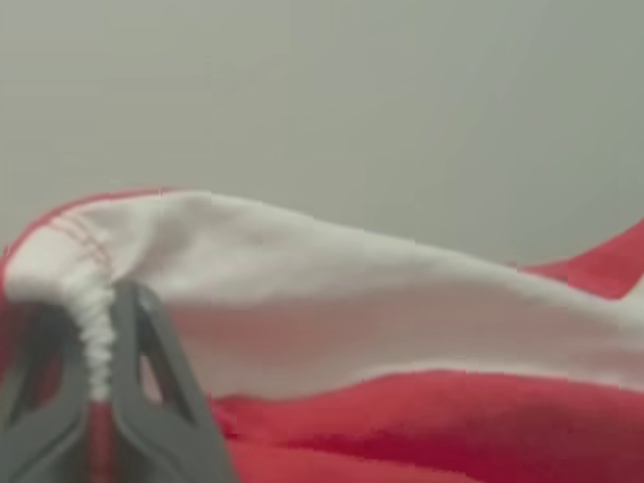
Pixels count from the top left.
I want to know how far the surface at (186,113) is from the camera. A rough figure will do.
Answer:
17 in.
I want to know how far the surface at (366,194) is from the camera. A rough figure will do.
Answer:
21 in.
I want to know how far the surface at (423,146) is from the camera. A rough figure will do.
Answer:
22 in.
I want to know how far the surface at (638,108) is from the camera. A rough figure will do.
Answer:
28 in.
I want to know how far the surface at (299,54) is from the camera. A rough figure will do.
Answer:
19 in.
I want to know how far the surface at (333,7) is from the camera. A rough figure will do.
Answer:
20 in.
